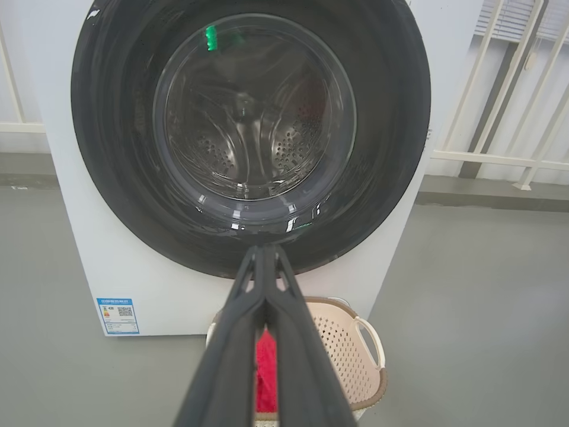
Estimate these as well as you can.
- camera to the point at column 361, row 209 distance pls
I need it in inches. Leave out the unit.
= 19.5
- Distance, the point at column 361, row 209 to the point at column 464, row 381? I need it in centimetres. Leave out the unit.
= 52.4
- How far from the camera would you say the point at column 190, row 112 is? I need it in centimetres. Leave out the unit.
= 46.1
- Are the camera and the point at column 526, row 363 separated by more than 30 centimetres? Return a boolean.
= True
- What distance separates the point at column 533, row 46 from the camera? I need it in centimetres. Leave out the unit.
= 129.8
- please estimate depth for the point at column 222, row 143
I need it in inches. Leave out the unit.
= 19.6
